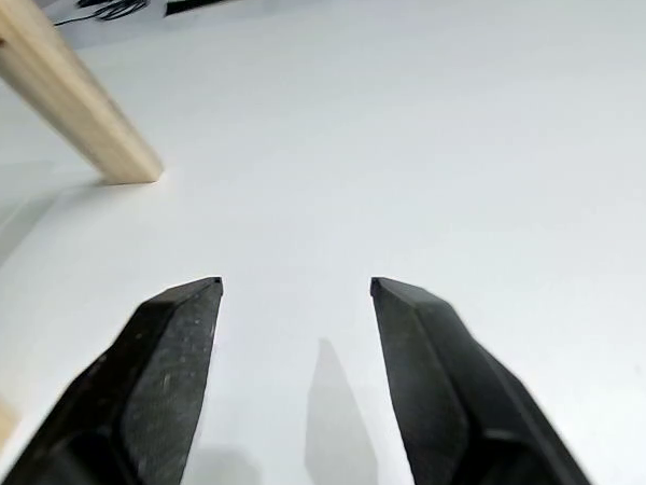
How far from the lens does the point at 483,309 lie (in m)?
0.131

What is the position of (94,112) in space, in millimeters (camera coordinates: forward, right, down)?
(190, -132, -75)

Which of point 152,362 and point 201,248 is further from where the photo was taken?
point 201,248

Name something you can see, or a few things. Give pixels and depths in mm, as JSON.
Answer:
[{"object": "stool leg", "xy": [78, 109], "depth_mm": 187}]

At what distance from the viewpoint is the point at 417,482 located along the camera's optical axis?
0.067m

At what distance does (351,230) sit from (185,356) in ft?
0.359

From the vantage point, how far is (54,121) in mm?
192

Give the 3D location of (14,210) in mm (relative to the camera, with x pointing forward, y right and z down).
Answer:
(219, -213, -22)

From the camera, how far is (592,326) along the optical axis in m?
0.122

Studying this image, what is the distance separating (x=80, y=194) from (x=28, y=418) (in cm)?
15.1

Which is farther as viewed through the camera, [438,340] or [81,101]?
[81,101]

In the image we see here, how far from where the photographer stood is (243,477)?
100 mm

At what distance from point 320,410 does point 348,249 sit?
0.241 ft

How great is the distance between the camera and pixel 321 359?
122 mm

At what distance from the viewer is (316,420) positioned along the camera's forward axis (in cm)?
11.0

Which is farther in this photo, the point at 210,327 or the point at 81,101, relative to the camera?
the point at 81,101

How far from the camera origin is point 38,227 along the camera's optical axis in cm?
20.2

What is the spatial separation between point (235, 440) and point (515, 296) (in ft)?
0.393
